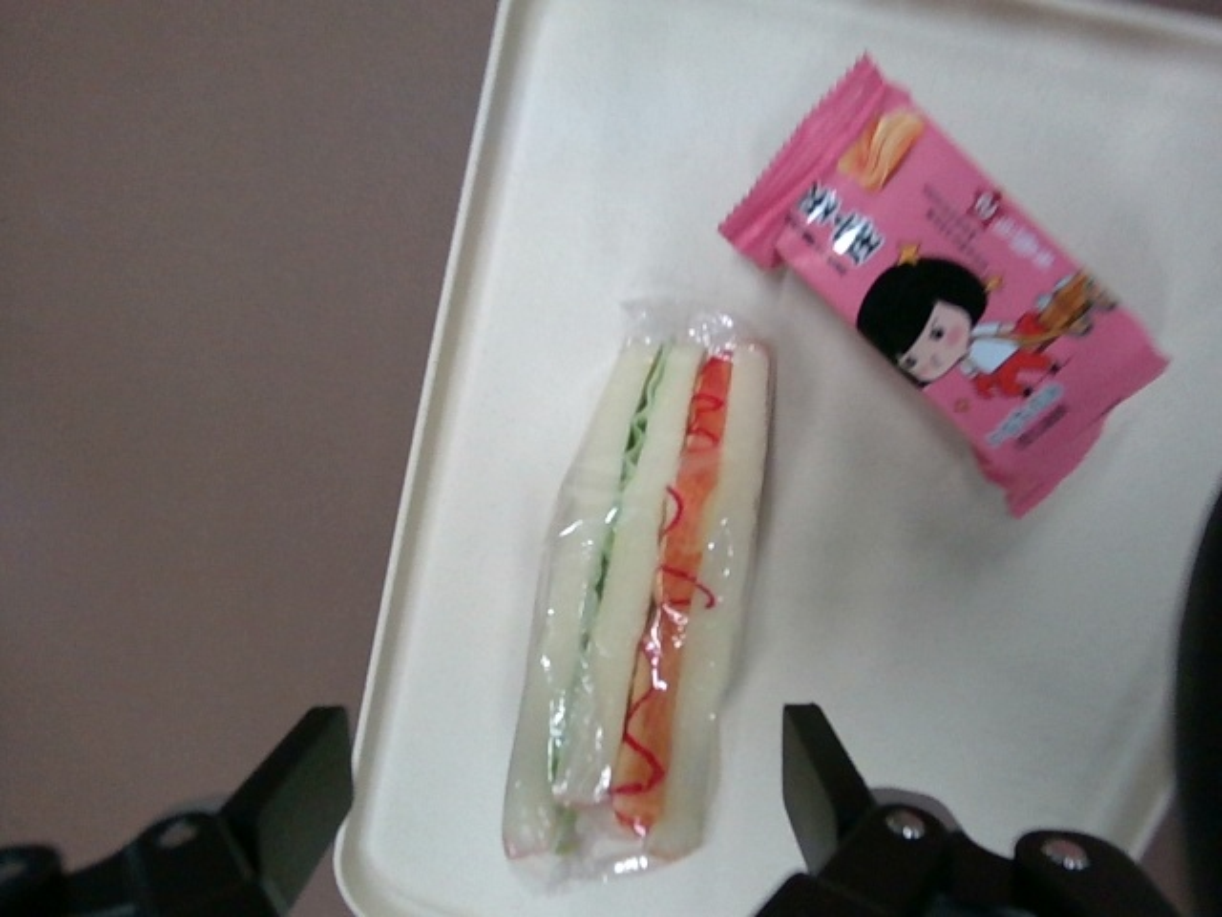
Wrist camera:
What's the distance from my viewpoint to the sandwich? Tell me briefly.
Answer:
The distance from the camera to the sandwich is 0.215 metres.
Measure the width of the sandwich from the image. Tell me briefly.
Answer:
The width across the sandwich works out to 0.064 metres.
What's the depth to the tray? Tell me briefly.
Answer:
Relative to the camera, the tray sits at a depth of 0.243 metres.
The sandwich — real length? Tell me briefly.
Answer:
From one end to the other, the sandwich is roughly 0.180 metres.
